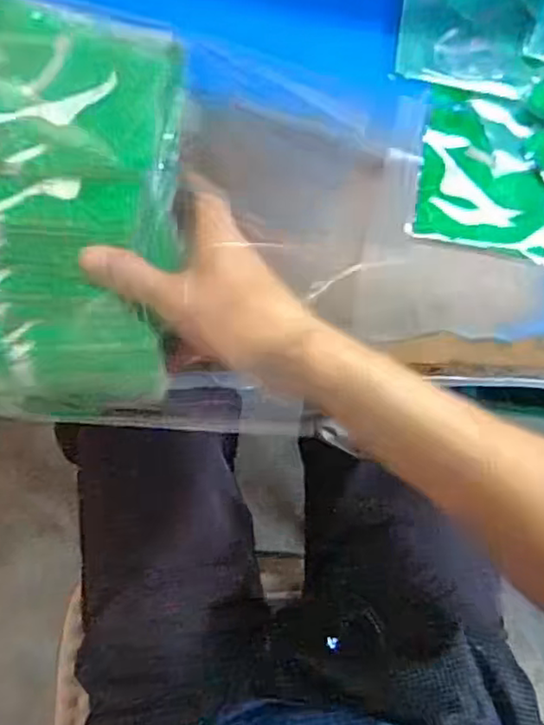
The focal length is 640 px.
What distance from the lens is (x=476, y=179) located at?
0.489 m

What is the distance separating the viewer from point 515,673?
47.8 cm

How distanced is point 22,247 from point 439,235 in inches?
10.90

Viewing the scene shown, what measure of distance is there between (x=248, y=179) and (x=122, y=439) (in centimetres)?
23.3

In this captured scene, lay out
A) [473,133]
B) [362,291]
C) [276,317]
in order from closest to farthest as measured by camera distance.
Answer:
1. [276,317]
2. [362,291]
3. [473,133]

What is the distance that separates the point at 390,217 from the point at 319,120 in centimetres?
8.5

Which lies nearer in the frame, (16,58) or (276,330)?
(276,330)

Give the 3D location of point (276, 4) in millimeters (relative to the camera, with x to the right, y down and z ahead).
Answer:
(5, -263, 518)

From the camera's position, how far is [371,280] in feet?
1.468

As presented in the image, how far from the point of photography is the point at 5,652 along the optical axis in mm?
1168

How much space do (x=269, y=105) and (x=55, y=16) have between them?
15.3cm

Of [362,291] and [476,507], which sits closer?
[476,507]

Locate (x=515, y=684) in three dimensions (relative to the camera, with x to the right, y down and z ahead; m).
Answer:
(0.194, 0.257, 0.474)

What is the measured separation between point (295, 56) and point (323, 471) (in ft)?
1.045

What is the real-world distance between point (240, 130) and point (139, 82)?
7.1cm

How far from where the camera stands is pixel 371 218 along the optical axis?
464 millimetres

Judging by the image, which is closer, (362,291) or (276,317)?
(276,317)

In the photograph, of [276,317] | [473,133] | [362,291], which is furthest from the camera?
[473,133]

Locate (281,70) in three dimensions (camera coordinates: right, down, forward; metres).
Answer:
(0.009, -0.204, 0.488)

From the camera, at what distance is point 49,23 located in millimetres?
470

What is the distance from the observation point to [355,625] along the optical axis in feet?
1.618

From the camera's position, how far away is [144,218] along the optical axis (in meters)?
0.414

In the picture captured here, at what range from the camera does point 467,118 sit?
500mm
